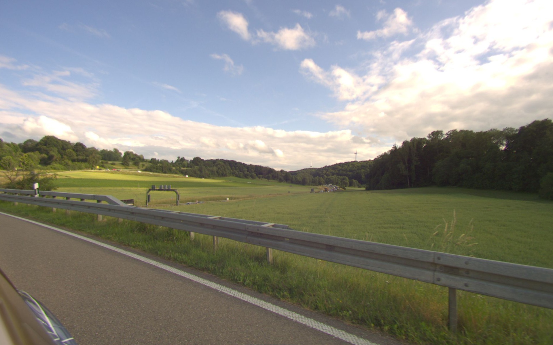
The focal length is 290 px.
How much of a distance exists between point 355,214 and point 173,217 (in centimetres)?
3505

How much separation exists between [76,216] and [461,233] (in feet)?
132

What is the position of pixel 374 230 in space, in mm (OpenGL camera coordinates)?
(14094, -7882, -39532)

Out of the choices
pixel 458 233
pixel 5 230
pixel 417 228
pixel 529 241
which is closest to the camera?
pixel 5 230

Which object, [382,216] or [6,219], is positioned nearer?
[6,219]

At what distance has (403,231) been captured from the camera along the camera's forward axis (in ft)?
123

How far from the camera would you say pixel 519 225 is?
137 feet

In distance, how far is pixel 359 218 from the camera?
50.0 metres

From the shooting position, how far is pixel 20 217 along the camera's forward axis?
1113cm

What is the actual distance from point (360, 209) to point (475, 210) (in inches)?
962

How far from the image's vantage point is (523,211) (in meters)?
57.2

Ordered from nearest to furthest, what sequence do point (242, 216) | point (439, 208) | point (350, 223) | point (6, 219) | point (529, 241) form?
1. point (6, 219)
2. point (529, 241)
3. point (350, 223)
4. point (242, 216)
5. point (439, 208)

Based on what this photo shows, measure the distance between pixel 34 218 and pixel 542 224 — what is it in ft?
189

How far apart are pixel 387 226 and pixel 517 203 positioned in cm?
5518

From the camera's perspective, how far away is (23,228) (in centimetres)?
855

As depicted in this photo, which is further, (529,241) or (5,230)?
(529,241)

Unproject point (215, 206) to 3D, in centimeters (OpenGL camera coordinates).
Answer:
(-1583, -955, -7955)

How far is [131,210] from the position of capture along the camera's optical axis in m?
6.61

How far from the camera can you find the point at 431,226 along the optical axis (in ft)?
135

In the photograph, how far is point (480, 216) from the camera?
167ft

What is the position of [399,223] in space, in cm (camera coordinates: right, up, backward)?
(1951, -783, -4422)

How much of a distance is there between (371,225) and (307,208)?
25514 millimetres

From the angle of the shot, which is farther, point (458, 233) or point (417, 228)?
point (417, 228)
